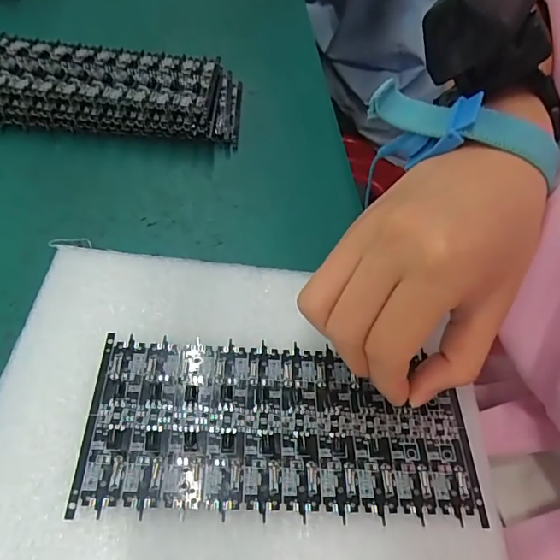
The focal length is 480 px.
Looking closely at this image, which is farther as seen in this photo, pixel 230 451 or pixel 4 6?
pixel 4 6

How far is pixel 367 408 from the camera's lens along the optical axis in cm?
21.3

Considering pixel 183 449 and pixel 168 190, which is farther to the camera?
pixel 168 190

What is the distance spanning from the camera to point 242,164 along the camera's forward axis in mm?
332

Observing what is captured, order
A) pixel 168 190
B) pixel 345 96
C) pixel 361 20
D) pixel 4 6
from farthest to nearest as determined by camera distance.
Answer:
1. pixel 345 96
2. pixel 361 20
3. pixel 4 6
4. pixel 168 190

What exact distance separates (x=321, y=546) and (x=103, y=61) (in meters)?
0.34

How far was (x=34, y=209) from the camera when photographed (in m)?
0.28

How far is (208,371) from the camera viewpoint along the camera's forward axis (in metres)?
0.22

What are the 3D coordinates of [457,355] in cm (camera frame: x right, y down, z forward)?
(7.3, 3.1, 19.7)

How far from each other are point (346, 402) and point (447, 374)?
0.04 m

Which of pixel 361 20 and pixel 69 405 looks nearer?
pixel 69 405

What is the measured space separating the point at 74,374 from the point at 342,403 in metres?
0.12

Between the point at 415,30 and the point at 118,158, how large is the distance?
531 mm

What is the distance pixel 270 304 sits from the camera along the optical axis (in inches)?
9.77

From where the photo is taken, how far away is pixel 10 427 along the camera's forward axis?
0.19 m

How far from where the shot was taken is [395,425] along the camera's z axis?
0.21m

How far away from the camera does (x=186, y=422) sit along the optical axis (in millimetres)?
200

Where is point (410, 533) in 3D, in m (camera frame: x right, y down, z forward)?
(0.051, 0.099, 0.181)

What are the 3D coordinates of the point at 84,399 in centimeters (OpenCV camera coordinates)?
(-8.7, 5.3, 20.5)

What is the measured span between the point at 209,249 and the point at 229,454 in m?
0.13

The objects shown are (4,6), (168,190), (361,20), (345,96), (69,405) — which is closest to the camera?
(69,405)

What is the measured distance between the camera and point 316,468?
19.3cm

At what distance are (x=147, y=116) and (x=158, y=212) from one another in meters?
0.08
